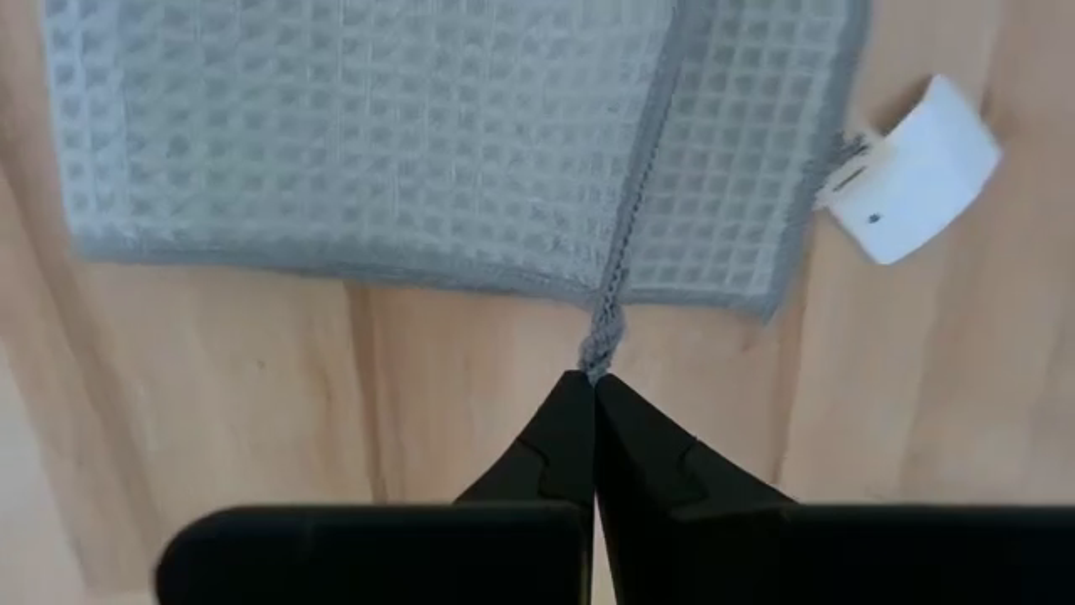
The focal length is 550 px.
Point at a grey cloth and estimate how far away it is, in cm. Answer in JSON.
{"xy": [442, 143], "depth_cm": 13.7}
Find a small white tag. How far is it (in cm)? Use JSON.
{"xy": [916, 190], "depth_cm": 15.8}
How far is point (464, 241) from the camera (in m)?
0.145
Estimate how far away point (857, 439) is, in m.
0.183
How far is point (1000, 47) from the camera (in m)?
0.151
